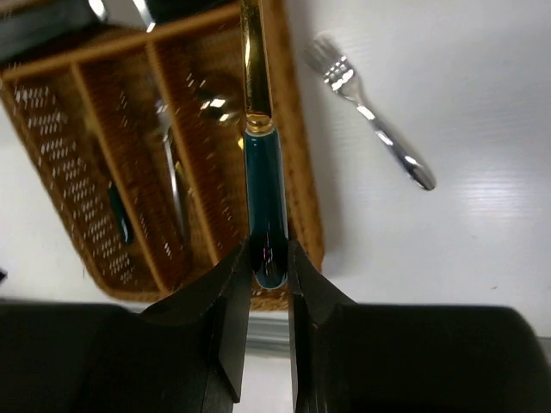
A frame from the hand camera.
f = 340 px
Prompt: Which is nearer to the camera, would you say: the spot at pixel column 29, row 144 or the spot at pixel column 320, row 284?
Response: The spot at pixel column 320, row 284

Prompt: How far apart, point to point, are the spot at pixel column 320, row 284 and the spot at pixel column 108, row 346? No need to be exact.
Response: 7 cm

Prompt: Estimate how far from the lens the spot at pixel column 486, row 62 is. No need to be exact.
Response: 25 cm

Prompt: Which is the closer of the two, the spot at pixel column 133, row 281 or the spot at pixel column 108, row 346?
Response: The spot at pixel column 108, row 346

